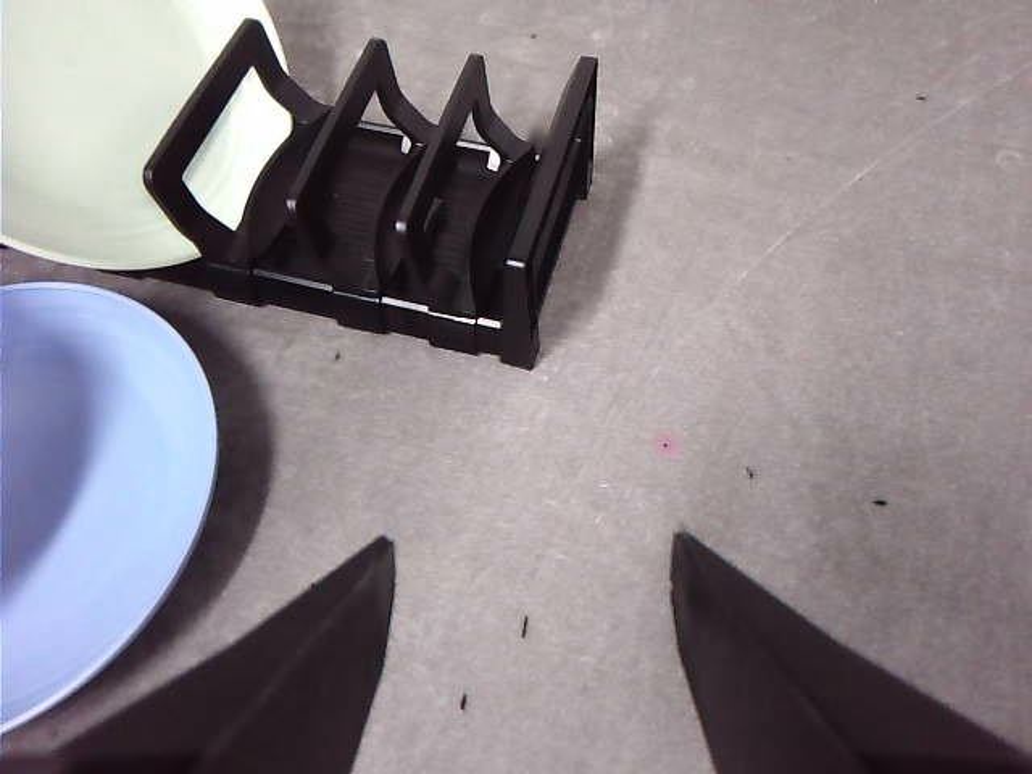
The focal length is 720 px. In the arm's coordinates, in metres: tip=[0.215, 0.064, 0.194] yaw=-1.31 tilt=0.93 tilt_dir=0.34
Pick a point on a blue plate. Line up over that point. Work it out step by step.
Blue plate: at (108, 442)
Spot straight below the gripper: (573, 710)
Offset right in the picture ≈ -0.200 m
Offset up in the picture ≈ 0.105 m
Picture right, in the arm's axes = (cos(yaw), sin(yaw)) = (cos(-1.31), sin(-1.31)) = (0.258, -0.966)
Picture up, in the arm's axes = (-sin(yaw), cos(yaw)) = (0.966, 0.258)
Move = offset right × picture right + offset up × picture up = -0.200 × (0.258, -0.966) + 0.105 × (0.966, 0.258) = (0.050, 0.220) m
New position = tip + move = (0.215, 0.064) + (0.050, 0.220) = (0.265, 0.284) m
Length of the move = √(0.050² + 0.220²) = 0.226 m
Lined up already (within 0.02 m)? 0.226 ≥ 0.02, so no
